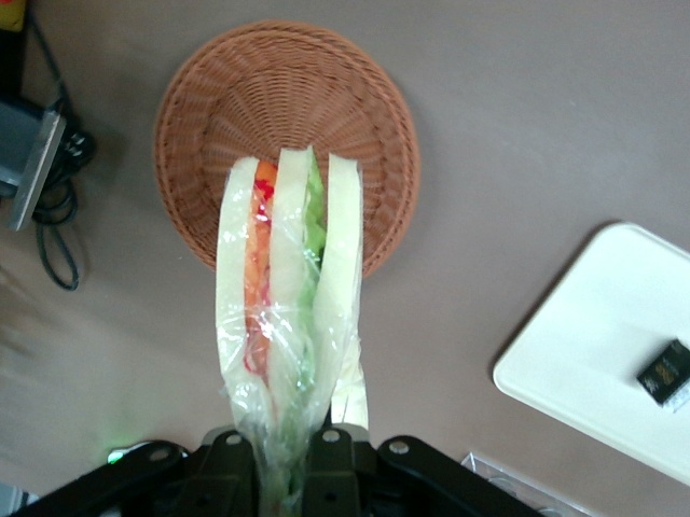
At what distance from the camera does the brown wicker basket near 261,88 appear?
46.4cm
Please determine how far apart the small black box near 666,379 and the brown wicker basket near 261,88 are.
59.4cm
